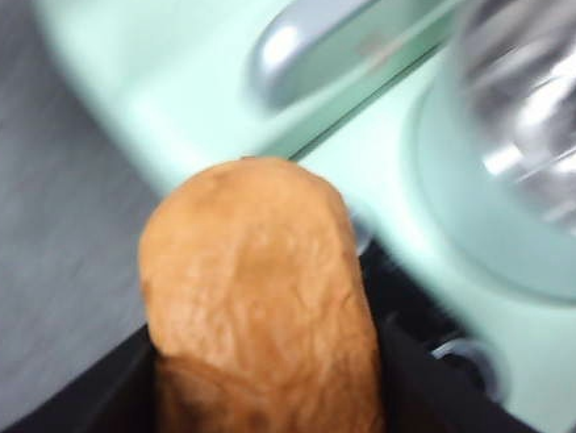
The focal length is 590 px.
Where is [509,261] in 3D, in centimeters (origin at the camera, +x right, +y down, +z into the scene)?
(9.9, 2.0, 27.2)

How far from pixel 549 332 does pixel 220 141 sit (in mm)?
182

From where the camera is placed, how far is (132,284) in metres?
0.350

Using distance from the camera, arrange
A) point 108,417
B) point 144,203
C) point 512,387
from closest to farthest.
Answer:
point 108,417 < point 512,387 < point 144,203

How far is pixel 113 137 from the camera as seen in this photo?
1.260 feet

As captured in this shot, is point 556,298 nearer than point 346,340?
No

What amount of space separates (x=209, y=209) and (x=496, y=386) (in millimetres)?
204

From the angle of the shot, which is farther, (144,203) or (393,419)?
(144,203)

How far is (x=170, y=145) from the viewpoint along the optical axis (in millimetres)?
288

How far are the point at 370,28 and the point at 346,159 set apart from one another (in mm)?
69

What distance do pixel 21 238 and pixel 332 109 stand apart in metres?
0.204

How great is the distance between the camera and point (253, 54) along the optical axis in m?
0.272

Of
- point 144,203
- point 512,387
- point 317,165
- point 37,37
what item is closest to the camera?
point 512,387

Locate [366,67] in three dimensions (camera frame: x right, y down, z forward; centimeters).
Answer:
(4.0, -7.7, 30.5)

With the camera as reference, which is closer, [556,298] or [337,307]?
[337,307]

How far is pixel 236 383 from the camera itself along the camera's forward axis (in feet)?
0.316

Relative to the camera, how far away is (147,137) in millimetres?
293

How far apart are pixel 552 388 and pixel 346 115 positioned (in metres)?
0.169

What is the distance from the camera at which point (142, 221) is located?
36.4cm

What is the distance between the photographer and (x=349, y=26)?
0.977 feet

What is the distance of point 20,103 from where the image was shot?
0.391m

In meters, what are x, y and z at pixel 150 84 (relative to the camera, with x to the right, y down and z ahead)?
(-0.070, -0.067, 0.297)

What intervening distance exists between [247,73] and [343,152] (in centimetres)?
7.3
